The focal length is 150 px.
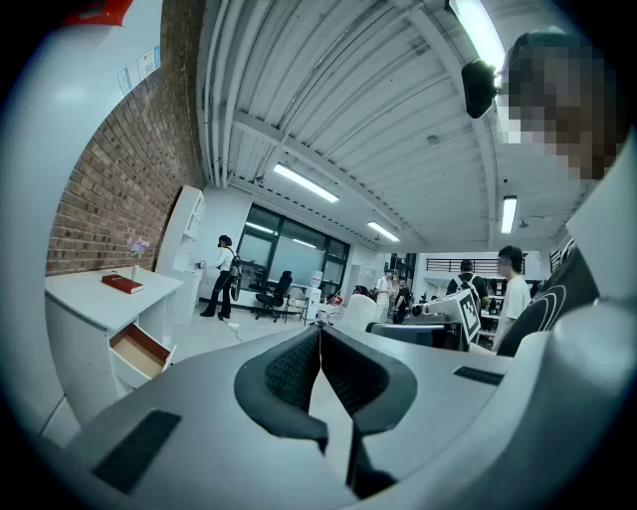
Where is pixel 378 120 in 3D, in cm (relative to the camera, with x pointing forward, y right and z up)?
(143.3, 74.6, 168.2)

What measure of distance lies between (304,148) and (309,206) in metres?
2.228

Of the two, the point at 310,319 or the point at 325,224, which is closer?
the point at 310,319

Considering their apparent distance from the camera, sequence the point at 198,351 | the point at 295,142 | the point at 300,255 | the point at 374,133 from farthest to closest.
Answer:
1. the point at 300,255
2. the point at 295,142
3. the point at 374,133
4. the point at 198,351

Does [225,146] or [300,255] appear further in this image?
[300,255]

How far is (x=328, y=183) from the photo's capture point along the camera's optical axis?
293.0 centimetres

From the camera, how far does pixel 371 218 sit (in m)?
3.992

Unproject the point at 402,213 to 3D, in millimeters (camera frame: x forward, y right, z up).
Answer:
(3356, 2056, 1002)

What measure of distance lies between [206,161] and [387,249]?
18.137 feet

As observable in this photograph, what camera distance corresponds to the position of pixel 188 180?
6.317ft

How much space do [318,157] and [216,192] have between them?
2.646 metres

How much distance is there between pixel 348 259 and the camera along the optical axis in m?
5.361

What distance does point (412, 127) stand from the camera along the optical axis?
4.512 feet

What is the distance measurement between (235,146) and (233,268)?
232.8 cm

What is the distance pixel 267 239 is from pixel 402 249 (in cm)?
431.2

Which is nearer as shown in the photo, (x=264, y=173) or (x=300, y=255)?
(x=264, y=173)

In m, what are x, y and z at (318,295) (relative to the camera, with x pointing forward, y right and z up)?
(4.276, -0.001, -1.196)

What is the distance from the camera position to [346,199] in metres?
3.402

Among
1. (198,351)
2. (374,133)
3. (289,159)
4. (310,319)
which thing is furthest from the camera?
(310,319)

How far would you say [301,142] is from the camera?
2.032 m

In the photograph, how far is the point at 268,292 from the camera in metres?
4.005

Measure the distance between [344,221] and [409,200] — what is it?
214.7 centimetres

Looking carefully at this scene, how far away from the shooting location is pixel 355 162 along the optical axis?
7.428ft
